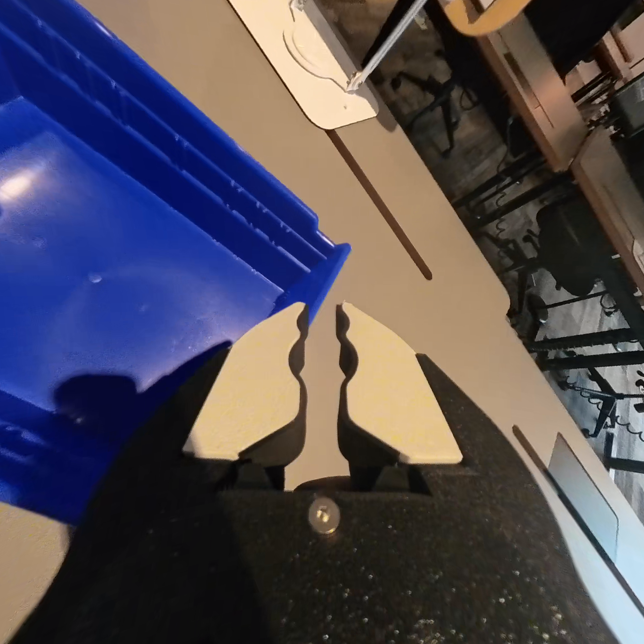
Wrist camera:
Q: the point at (x=360, y=2) further from lens than the point at (x=216, y=28)
Reply YES or NO.
A: YES
Q: Between the point at (x=592, y=312) and the point at (x=143, y=148), which is at greater depth?
A: The point at (x=592, y=312)
Q: Which is nearer to the camera, would you say: the point at (x=178, y=52) or the point at (x=188, y=298)?
A: The point at (x=188, y=298)
Q: Camera-to-point at (x=604, y=143) range?
A: Approximately 140.8 cm
Q: What's the 3D distance the point at (x=360, y=2) to the point at (x=143, y=148)?
A: Approximately 295.7 cm
Q: What is the direct line distance between the point at (x=188, y=298) and the point at (x=216, y=28)?
A: Approximately 34.8 cm
